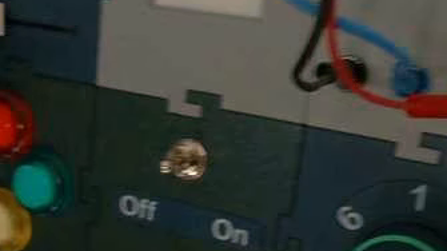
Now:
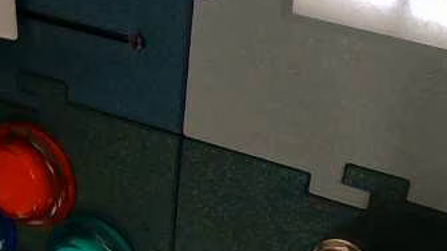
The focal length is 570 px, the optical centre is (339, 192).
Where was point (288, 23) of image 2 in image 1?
[153, 10]
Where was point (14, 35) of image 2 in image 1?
[2, 32]
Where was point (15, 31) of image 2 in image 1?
[2, 29]
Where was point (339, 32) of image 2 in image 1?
[178, 12]
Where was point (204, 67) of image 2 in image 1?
[108, 41]
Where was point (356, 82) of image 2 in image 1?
[189, 39]
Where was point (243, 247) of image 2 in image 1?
[133, 155]
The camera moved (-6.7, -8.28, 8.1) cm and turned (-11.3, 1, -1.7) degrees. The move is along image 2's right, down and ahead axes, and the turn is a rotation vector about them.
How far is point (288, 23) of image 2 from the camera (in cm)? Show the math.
Match in image 1: (153, 10)
Lens distortion: small
Without the rotation = (153, 10) rotated by (11.3, -1, 1.7) degrees = (132, -132)
Disparity in x = 132 - 288 = -156 px
Pixels from centre = 132 - 339 = -207 px
Depth = (focal length * move right - pixels from centre * move ahead) / disparity = (570 * (-6.7) - (-207) * 8.1) / (-156) = (-3819 - (-1676.7)) / (-156) = -2142.3 / (-156) = 13.7 cm
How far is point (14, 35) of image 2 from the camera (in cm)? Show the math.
Match in image 1: (2, 32)
Lens distortion: small
Without the rotation = (2, 32) rotated by (11.3, -1, 1.7) degrees = (-33, -112)
Disparity in y = -112 - 35 = -147 px
Pixels from centre = -112 - 192 = -304 px
Depth = (focal length * move down - pixels from centre * move ahead) / disparity = (570 * (-8.28) - (-304) * 8.1) / (-147) = (-4719.6 - (-2462.4)) / (-147) = -2257.2 / (-147) = 15.4 cm
